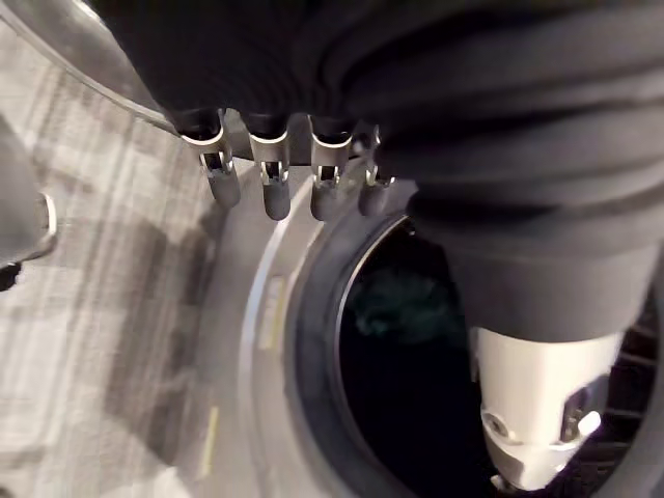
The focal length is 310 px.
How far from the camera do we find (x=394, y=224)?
1.350 feet

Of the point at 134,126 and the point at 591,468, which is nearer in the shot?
the point at 591,468

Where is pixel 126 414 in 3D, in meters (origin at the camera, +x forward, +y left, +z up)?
(0.488, 0.331, -0.241)

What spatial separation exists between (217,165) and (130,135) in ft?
1.709

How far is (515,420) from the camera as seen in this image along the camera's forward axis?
6.7 centimetres

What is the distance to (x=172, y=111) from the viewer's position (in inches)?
3.52

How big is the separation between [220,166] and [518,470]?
148mm

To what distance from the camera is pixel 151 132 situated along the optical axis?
1.825 ft

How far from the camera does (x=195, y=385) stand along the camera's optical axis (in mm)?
556

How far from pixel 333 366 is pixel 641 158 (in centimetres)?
39.7

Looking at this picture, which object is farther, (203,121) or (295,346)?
(295,346)

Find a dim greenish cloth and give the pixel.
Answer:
(390, 311)

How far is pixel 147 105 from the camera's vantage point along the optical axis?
27.8 centimetres

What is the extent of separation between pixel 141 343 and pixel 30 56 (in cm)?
45.8

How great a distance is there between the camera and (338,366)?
1.341ft

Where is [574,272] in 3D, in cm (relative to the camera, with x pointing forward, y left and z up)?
(5.0, -3.7, -0.2)

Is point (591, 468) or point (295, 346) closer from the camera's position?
point (591, 468)

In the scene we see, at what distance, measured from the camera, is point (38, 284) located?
1.438ft
